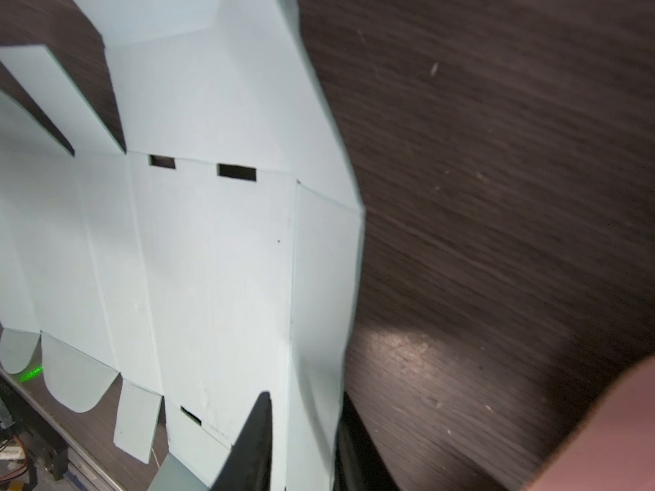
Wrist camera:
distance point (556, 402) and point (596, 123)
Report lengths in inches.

3 in

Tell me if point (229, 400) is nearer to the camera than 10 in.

yes

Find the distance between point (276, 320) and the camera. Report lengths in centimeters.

Approximately 11 cm.

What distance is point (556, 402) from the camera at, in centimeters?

It's roughly 10 cm from the lens.

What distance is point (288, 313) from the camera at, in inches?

Roughly 4 in.

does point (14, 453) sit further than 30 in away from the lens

no

